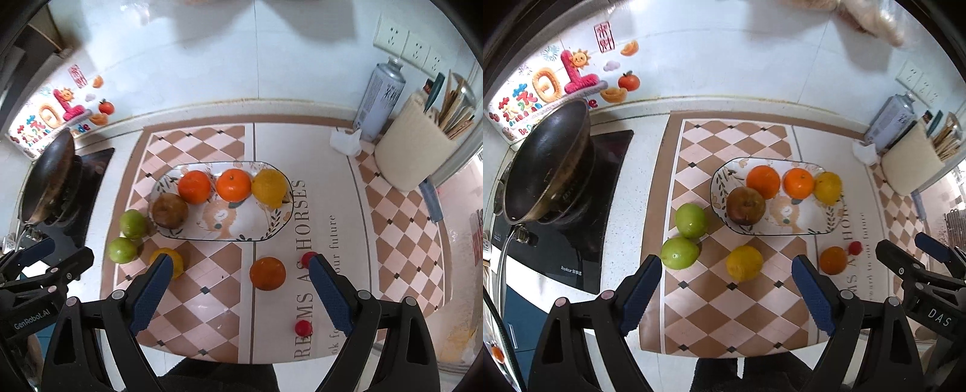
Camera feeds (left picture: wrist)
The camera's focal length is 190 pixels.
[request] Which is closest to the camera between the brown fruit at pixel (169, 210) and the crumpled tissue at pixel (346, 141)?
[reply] the brown fruit
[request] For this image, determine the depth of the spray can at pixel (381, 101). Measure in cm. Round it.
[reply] 28 centimetres
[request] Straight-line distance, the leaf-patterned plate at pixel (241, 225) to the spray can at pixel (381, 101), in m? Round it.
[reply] 0.42 metres
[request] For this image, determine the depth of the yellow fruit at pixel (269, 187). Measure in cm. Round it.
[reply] 30 centimetres
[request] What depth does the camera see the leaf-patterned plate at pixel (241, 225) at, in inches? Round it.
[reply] 13 inches
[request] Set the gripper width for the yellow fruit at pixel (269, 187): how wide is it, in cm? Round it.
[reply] 6 centimetres
